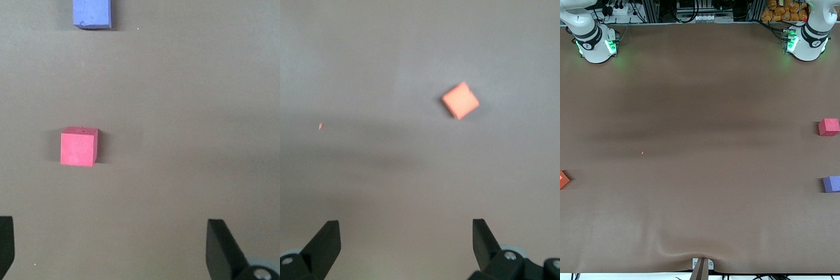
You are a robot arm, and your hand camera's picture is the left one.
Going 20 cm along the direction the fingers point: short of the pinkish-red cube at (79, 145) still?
yep
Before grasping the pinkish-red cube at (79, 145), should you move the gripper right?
nope
